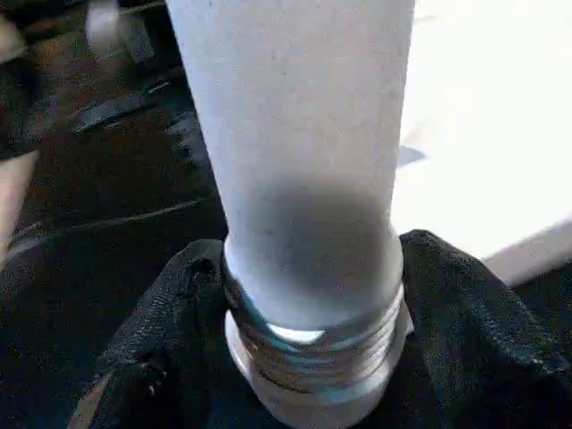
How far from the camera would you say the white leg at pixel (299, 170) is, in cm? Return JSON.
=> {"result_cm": 6}
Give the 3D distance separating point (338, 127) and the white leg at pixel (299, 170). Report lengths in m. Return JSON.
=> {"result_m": 0.01}
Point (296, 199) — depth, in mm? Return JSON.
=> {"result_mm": 64}
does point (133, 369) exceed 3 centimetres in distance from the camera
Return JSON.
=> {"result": true}
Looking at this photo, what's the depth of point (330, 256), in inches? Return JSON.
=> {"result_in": 3}
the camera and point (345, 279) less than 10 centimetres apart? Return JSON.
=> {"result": true}
